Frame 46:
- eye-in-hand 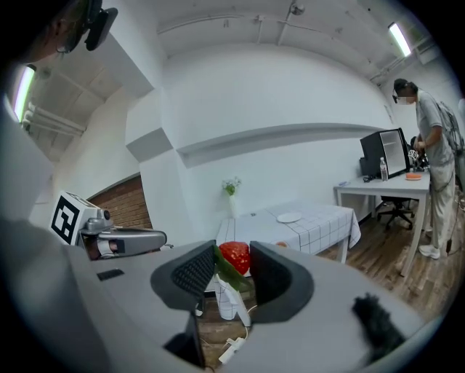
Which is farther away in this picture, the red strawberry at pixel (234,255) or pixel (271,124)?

Pixel (271,124).

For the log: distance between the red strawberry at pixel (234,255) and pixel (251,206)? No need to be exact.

Roughly 929 mm.

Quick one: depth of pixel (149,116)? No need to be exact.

Roughly 675 mm.

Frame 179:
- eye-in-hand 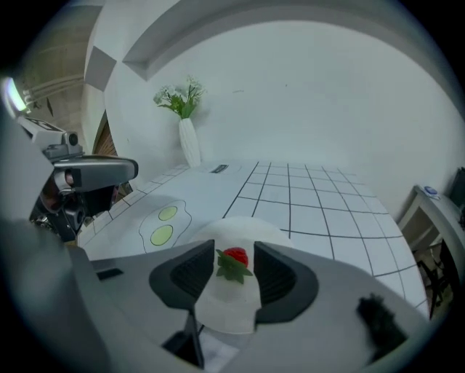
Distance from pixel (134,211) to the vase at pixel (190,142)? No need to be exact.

Roughly 325 mm.

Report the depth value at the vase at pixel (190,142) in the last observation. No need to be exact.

Roughly 421 mm.

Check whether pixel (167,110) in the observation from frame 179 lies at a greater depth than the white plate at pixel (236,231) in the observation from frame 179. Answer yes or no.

Yes.

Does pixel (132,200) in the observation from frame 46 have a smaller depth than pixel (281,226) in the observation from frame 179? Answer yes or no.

No.

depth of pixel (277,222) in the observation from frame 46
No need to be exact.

Roughly 626 mm.

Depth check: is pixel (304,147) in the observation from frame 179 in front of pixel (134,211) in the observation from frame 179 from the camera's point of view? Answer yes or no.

No.

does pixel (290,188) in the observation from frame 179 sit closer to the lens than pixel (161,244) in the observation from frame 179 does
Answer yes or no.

No.

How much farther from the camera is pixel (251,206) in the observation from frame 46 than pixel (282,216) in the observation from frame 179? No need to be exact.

819 mm.

